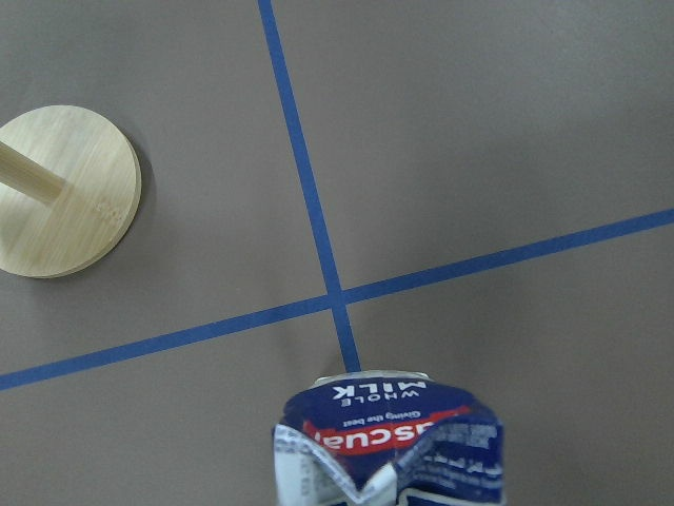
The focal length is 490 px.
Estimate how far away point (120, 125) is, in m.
0.361
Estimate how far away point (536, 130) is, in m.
0.347
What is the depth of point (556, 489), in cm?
30.2
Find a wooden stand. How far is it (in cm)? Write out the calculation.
Location: (68, 166)
Opposite edges: (70, 105), (70, 272)
Size in the image = 272 - 105 = 167 px
Real size ~ 12.2 cm
Depth = focal length * real size / size in the image = 490 * 12.2 / 167 = 35.8 cm
